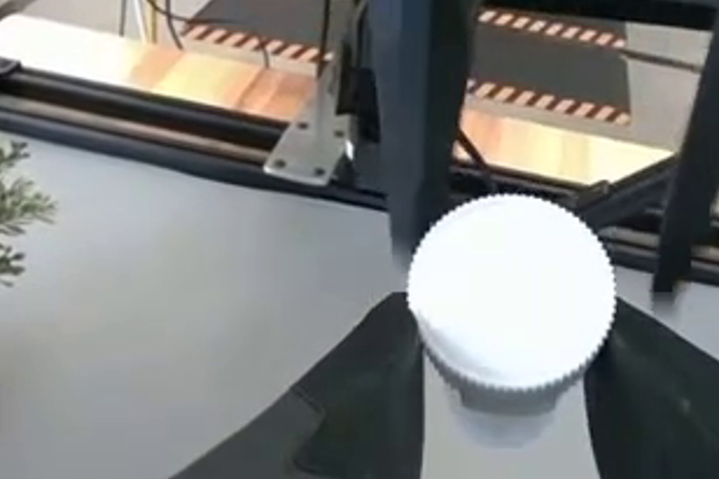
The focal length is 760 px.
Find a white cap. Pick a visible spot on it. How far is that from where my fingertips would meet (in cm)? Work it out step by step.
Where the fingertips would meet: pixel (505, 329), depth ≈ 11.0 cm
White cap: pixel (505, 382), depth ≈ 9.0 cm
Ahead = object depth - fingertip depth = 9.0 - 11.0 = -2.0 cm
Right of the fingertips ≈ -0.2 cm
Down from the fingertips ≈ 0.3 cm
Straight-line distance = √(ahead² + right² + down²) = √((-2.0)² + (-0.2)² + 0.3²) = 2.0 cm
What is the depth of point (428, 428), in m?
0.429
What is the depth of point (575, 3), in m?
0.831
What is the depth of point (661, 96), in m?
2.498
